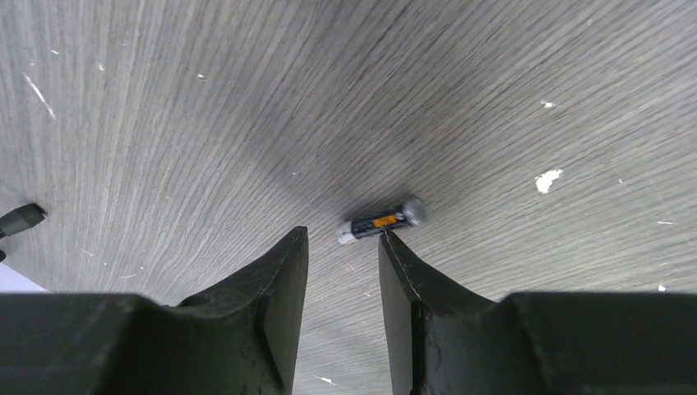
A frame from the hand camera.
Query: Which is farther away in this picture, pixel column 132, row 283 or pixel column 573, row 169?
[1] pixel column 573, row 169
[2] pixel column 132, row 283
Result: 2
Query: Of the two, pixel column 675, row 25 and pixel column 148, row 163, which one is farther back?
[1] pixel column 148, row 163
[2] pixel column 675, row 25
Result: 1
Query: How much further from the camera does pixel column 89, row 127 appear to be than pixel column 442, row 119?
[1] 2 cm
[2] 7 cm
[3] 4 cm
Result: 2
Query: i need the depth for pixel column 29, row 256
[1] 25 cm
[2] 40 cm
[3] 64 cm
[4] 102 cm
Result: 2
